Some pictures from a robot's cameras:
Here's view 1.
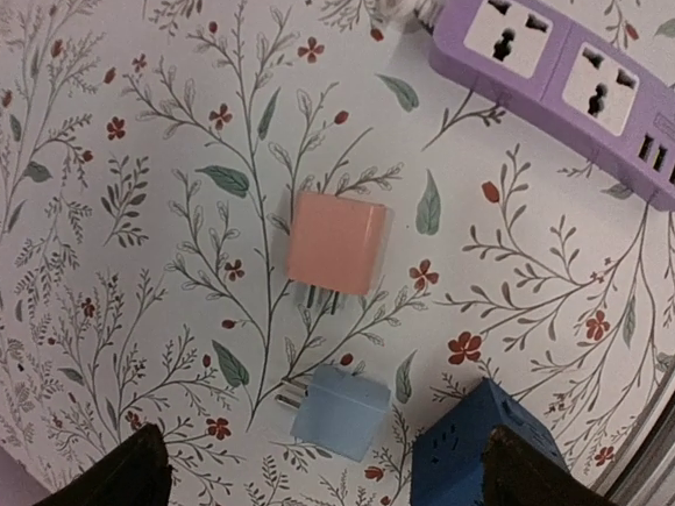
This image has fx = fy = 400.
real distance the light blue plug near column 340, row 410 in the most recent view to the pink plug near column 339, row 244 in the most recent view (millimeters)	84
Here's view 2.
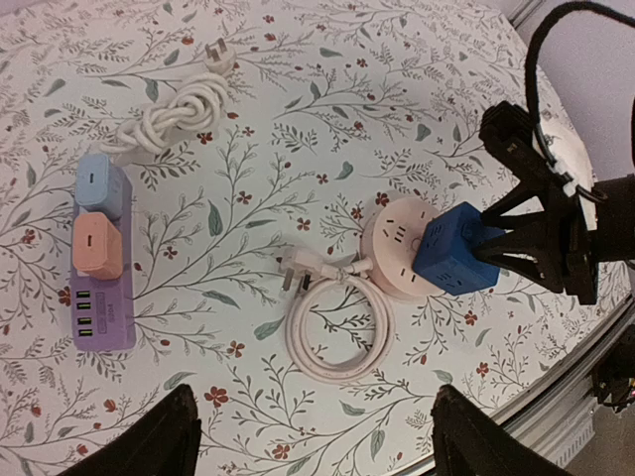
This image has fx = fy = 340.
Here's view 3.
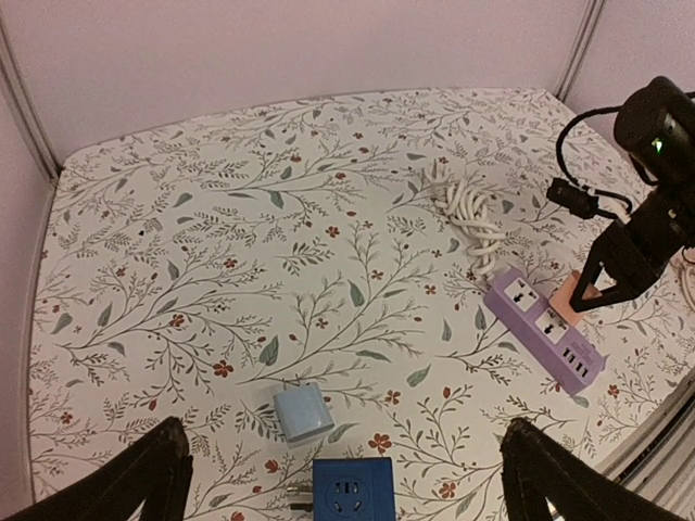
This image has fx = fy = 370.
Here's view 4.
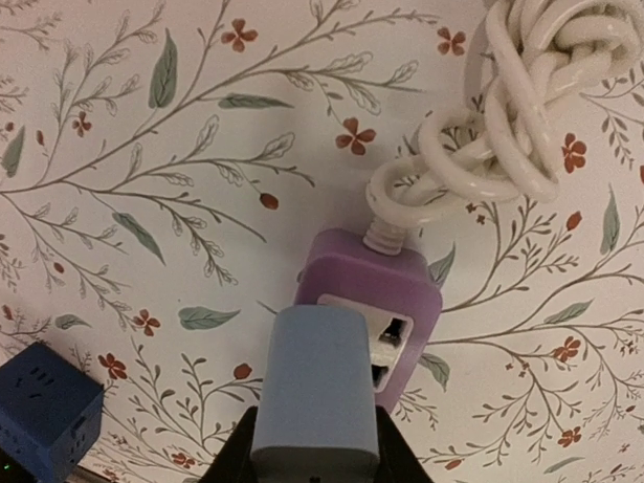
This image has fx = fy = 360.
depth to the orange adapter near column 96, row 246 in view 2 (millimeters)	203
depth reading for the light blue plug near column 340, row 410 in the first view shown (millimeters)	191
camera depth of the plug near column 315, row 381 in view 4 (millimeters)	75
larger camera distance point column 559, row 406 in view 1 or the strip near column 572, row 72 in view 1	point column 559, row 406 in view 1
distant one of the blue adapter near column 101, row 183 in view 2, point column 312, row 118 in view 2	point column 312, row 118 in view 2
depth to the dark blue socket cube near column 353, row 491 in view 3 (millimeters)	225
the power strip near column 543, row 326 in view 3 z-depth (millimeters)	352
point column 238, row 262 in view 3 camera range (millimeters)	412
